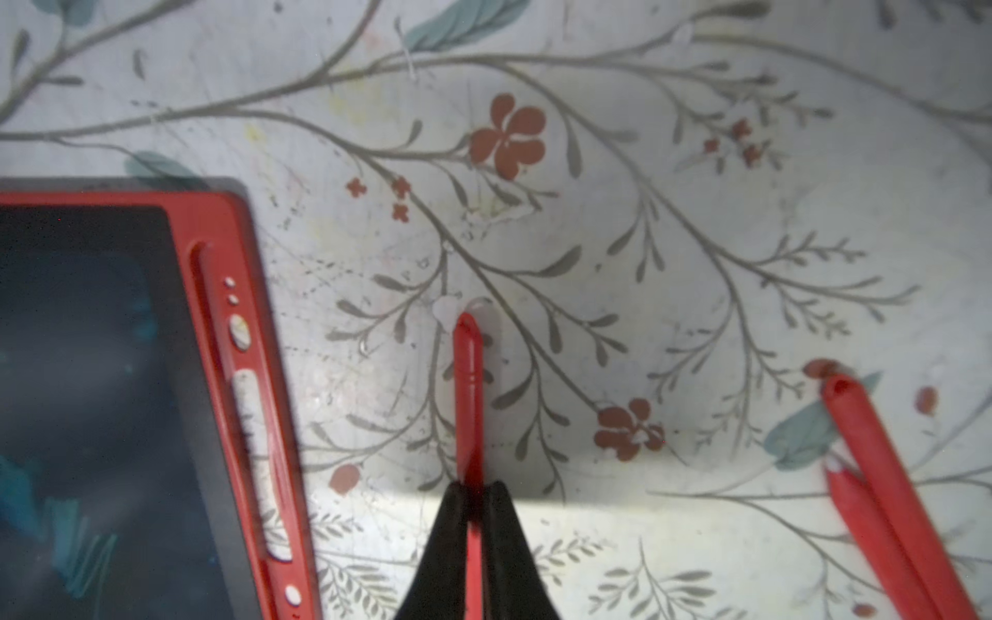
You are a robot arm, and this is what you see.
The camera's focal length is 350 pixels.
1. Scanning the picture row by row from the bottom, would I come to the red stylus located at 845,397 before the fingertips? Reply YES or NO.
NO.
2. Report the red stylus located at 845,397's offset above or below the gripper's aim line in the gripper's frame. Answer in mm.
Up: 30 mm.
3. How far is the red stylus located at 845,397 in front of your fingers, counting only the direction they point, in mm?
About 6 mm.
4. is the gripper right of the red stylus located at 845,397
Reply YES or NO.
NO.
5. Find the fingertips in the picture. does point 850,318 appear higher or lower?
Higher.
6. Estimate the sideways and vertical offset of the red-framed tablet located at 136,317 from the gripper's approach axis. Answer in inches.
Left: 3.2 in and up: 1.9 in.
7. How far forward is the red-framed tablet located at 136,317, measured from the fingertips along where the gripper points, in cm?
About 0.8 cm.
